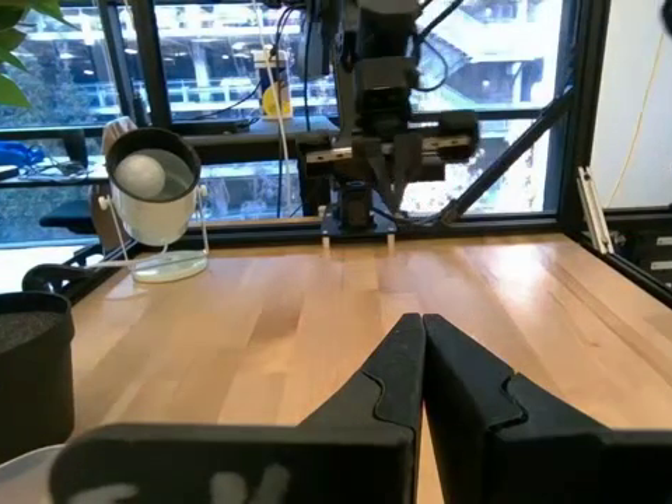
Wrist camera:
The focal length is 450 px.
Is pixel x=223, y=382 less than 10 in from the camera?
No

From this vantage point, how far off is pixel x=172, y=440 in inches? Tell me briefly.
The z-distance from the camera to pixel x=172, y=440 is 1.4 in.

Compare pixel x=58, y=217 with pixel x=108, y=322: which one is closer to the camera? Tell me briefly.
Of pixel x=58, y=217 and pixel x=108, y=322, nearest the camera position is pixel x=108, y=322.

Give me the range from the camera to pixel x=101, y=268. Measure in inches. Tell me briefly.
Looking through the camera, pixel x=101, y=268 is about 26.2 in away.

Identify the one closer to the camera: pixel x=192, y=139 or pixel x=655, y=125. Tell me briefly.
Looking at pixel x=192, y=139 and pixel x=655, y=125, the camera sits closer to pixel x=192, y=139.

